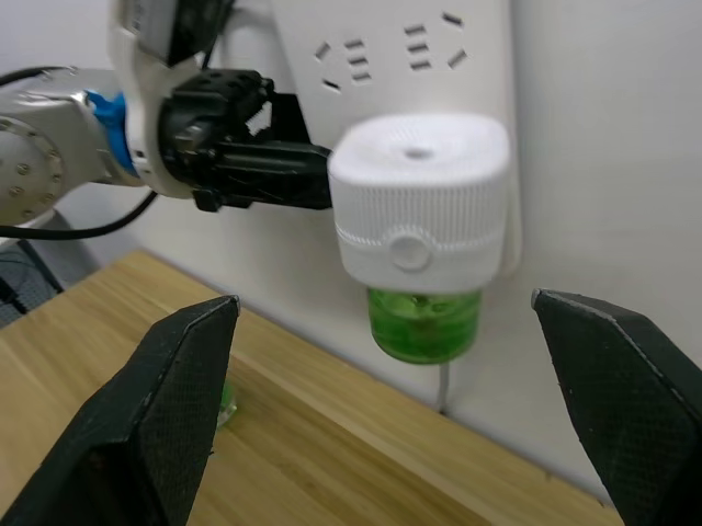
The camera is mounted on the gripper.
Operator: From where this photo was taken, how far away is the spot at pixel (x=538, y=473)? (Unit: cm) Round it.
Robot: 30cm
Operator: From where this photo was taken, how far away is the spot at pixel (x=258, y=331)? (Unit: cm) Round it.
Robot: 43cm
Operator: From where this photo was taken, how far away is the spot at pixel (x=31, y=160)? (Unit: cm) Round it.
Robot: 20cm
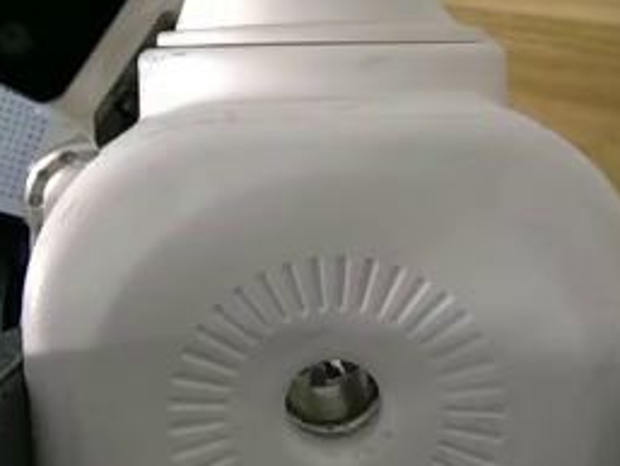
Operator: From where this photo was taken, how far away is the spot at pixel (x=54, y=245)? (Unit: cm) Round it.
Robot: 8cm
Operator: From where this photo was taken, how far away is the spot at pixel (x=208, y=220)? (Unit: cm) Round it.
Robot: 8cm
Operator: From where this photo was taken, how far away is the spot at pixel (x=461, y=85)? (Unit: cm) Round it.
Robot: 9cm
